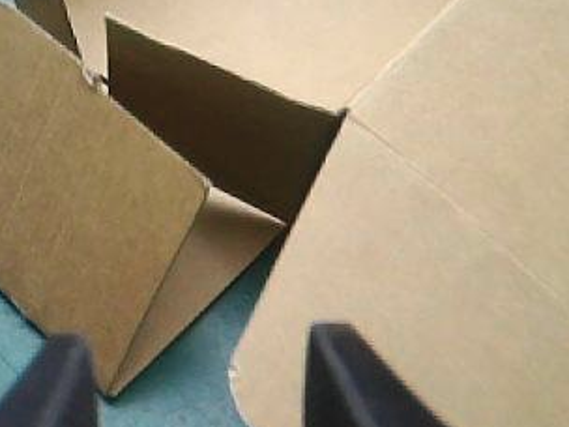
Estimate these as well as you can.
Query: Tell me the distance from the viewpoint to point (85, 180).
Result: Approx. 32.0 centimeters.
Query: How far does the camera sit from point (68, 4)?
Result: Approx. 42.9 centimeters.
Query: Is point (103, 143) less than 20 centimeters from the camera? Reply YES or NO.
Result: NO.
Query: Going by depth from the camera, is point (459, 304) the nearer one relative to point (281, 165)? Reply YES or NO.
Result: YES.
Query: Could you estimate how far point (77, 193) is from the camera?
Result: Approx. 32.4 centimeters.
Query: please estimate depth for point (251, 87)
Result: Approx. 29.7 centimeters.
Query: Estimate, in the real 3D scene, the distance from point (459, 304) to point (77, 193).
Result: Approx. 14.6 centimeters.
